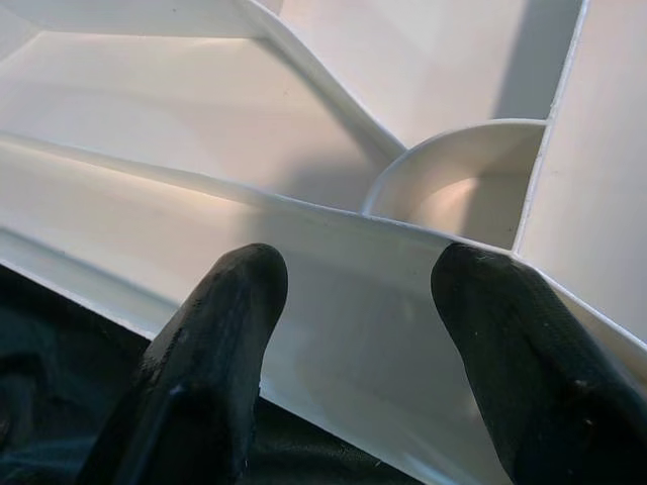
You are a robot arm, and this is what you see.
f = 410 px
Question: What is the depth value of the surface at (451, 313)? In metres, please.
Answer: The depth is 0.094m.

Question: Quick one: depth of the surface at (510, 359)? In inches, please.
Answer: It's 2.6in away.

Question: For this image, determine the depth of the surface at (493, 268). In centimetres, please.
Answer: Estimated at 7.6cm.

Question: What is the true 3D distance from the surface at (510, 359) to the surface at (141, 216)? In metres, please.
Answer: About 0.179m, straight-line.

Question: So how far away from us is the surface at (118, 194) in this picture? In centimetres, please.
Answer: I'd say 21.0cm.

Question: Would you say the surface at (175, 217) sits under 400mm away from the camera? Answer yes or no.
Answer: Yes.

